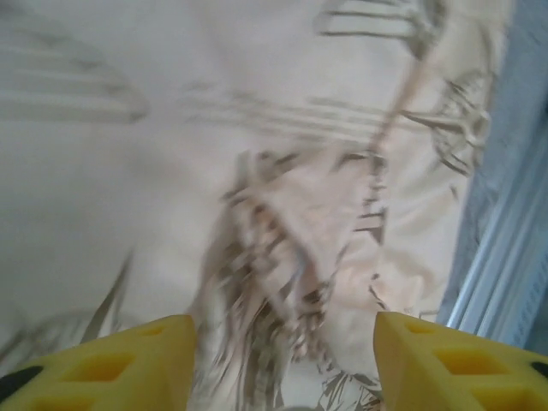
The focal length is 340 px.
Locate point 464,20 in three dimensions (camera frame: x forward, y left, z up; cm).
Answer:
(24.0, -13.5, 13.4)

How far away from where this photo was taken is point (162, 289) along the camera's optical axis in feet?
0.507

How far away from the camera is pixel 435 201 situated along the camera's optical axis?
0.244m

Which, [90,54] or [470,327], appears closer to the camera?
[90,54]

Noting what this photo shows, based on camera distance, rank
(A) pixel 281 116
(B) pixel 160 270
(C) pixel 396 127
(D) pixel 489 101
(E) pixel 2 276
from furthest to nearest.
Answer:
(D) pixel 489 101, (C) pixel 396 127, (A) pixel 281 116, (B) pixel 160 270, (E) pixel 2 276

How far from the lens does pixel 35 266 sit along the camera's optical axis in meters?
0.130

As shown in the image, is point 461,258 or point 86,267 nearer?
point 86,267

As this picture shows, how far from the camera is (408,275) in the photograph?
23.8cm

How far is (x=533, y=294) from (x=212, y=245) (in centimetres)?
34.3

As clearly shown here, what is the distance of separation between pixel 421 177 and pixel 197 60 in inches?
6.53

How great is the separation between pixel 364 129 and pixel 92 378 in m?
0.182

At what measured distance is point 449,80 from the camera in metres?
0.238

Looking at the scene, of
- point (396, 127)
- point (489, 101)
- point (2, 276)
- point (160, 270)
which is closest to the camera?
point (2, 276)

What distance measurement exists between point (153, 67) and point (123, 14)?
0.88 inches

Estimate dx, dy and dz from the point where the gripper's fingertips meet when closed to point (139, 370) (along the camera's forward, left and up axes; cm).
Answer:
(-3.0, 2.7, 0.4)

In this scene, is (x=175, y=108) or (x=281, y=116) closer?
(x=175, y=108)

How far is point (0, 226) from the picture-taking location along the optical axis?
0.123 metres

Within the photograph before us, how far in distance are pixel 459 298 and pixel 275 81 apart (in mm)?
228

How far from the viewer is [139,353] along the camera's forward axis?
0.069m

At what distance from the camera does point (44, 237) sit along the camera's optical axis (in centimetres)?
13.0

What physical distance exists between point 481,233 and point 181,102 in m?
0.259

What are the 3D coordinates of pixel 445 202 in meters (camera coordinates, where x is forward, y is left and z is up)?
(0.250, -0.125, 0.003)

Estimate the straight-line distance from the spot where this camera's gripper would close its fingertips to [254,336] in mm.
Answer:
88

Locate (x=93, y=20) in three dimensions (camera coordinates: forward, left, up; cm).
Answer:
(13.1, 7.3, 7.3)

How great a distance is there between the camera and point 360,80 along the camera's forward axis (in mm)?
197

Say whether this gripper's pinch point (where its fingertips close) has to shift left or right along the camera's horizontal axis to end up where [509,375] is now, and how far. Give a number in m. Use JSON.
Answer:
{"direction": "right", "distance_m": 0.040}

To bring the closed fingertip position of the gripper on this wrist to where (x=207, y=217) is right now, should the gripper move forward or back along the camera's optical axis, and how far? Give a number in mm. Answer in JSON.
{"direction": "forward", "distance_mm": 68}
